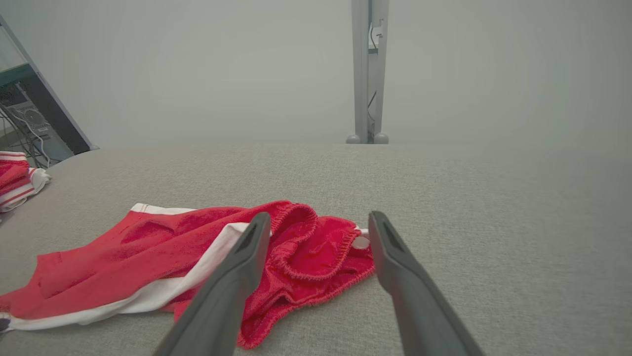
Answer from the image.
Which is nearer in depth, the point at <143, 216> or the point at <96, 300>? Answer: the point at <96, 300>
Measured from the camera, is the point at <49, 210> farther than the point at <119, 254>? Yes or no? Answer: yes
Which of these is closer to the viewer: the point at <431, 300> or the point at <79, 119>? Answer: the point at <431, 300>
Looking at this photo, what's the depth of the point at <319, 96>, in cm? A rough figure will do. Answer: 63 cm
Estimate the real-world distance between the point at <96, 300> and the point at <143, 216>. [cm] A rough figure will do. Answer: 12 cm
